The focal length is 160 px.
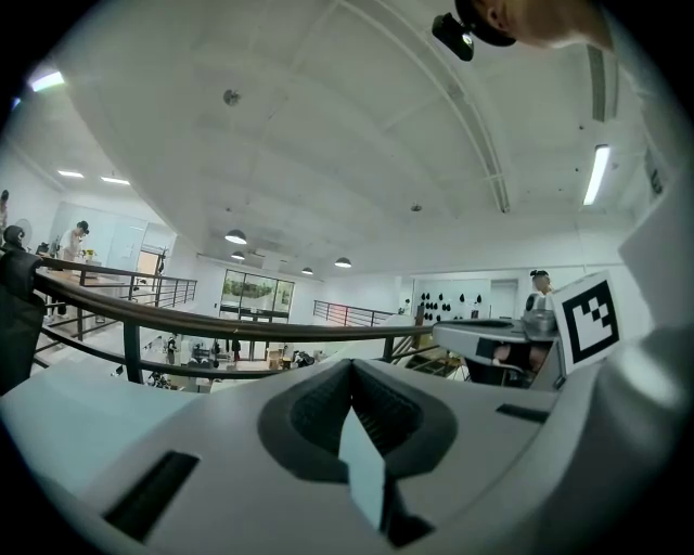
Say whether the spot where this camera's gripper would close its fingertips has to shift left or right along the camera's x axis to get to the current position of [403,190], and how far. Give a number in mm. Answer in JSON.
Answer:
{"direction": "right", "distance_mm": 1191}

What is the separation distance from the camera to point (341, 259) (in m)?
4.852

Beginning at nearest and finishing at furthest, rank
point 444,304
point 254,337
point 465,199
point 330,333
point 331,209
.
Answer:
point 254,337, point 330,333, point 465,199, point 331,209, point 444,304

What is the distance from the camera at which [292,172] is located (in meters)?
3.017

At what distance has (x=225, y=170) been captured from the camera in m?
2.765

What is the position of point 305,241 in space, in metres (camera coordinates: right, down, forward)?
(-1.608, -1.430, 6.046)

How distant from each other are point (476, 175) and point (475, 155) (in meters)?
0.463

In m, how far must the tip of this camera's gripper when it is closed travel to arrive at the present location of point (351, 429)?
0.525

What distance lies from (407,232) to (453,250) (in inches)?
58.57

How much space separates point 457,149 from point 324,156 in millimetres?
2236

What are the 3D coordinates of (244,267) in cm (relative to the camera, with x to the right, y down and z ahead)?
(-440.4, -48.9, 633.4)

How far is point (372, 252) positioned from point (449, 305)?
320.7 centimetres

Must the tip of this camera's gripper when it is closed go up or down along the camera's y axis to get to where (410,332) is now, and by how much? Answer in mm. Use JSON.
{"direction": "down", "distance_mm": 377}

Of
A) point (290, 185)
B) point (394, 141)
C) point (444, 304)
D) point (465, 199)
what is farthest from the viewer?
point (444, 304)

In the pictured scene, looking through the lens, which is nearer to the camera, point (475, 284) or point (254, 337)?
point (254, 337)

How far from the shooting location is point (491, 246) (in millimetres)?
2863

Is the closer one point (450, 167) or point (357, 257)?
point (450, 167)

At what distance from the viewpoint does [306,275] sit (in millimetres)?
7534

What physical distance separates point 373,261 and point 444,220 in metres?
2.504

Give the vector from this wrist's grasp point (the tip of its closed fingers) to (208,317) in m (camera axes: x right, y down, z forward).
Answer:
(-0.543, 0.095, 0.402)

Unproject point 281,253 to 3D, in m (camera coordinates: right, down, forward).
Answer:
(-2.743, -1.062, 6.483)

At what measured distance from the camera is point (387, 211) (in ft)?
13.146

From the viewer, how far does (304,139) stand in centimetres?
220.8

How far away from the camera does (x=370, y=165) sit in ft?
8.661

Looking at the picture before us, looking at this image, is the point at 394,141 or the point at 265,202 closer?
the point at 394,141

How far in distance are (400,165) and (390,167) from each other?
186 mm

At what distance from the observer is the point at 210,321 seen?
50.4 cm
